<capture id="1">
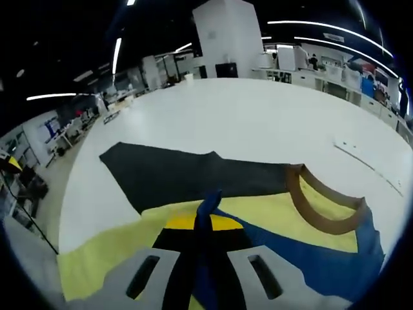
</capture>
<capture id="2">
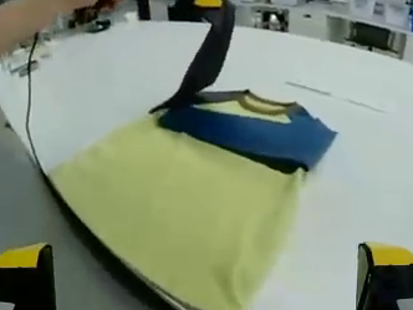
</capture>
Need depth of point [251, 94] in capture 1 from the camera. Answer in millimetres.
492 mm.

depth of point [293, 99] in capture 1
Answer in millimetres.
403 mm.

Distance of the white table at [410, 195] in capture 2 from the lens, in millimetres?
314 mm.

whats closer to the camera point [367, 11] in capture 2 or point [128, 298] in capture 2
Point [128, 298] in capture 2.

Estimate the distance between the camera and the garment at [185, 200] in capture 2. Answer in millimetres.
350 mm.

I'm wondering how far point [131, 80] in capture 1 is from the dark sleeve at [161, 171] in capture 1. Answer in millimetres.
5999 mm.

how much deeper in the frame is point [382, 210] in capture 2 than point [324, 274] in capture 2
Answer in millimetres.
57 mm.

